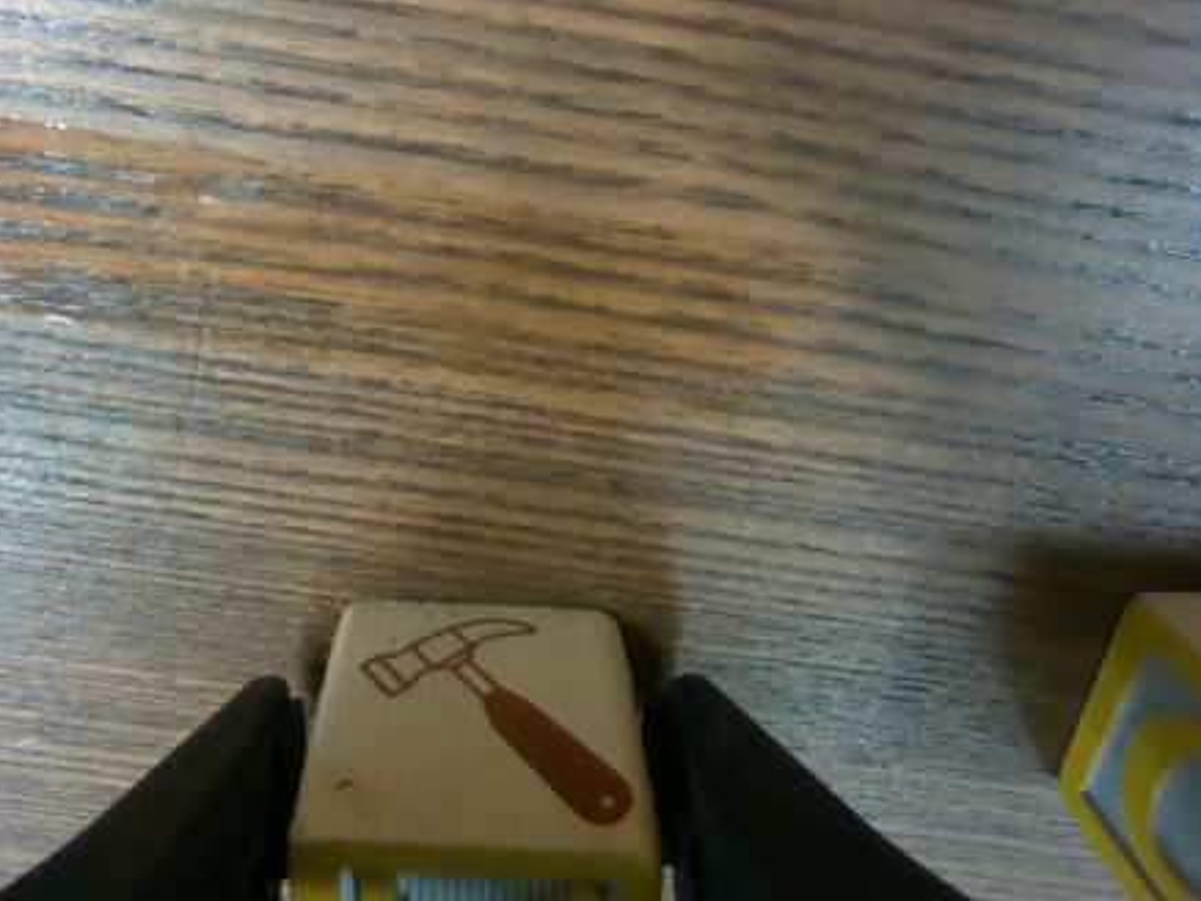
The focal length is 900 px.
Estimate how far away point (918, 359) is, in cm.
8.3
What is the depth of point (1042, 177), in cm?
7.6
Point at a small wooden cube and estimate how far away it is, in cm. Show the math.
Position in the image: (475, 781)
Opposite edges: (309, 752), (640, 752)
Apparent size = 640 - 309 = 331 px
Actual size ~ 2.9 cm
Depth = focal length * actual size / apparent size = 900 * 2.9 / 331 = 7.9 cm
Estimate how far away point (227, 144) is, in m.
0.077
